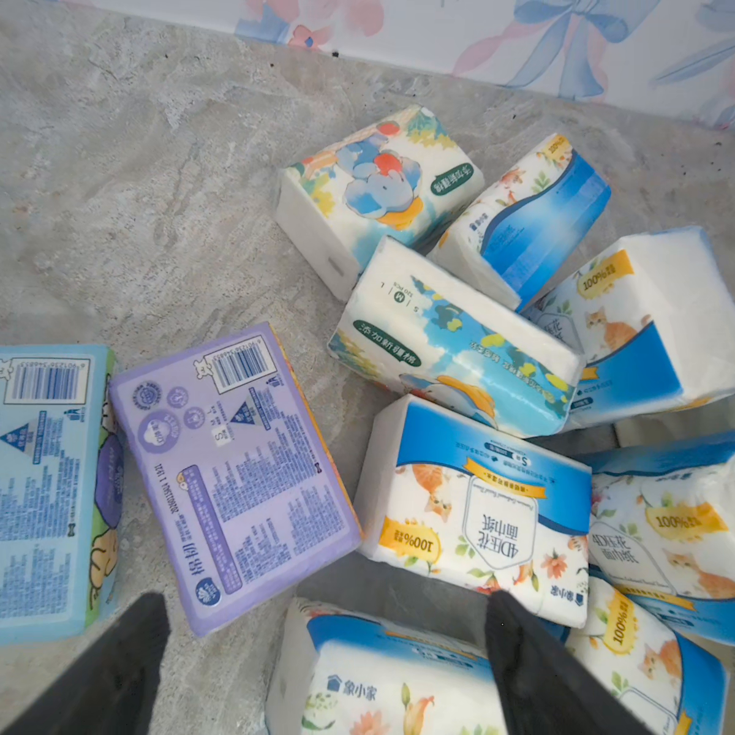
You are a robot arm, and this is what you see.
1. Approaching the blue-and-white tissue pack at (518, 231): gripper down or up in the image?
up
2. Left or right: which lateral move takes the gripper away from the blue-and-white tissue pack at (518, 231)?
left
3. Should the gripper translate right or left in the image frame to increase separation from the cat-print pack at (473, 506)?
left
